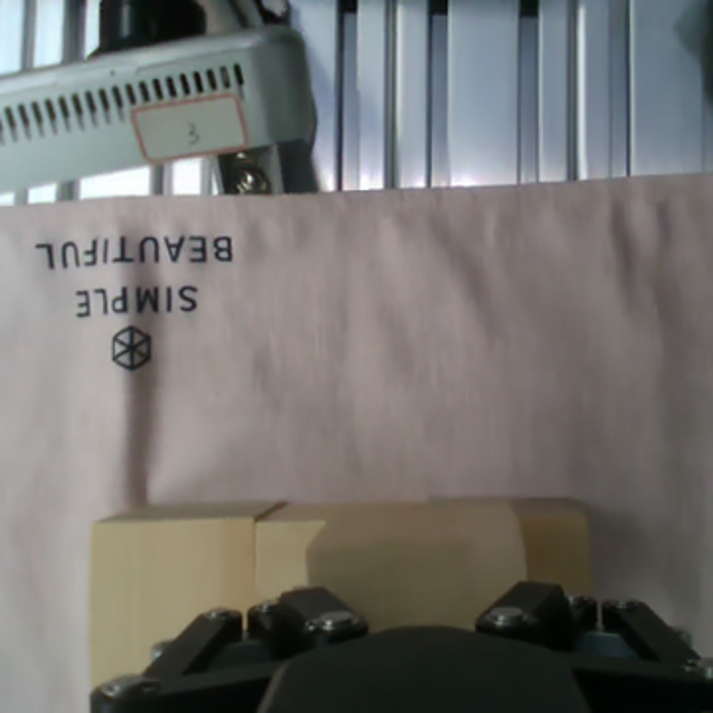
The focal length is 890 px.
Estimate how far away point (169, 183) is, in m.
0.39
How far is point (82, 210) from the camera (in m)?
0.38
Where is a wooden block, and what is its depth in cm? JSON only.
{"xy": [175, 553], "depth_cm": 31.9}
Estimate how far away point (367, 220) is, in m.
0.38
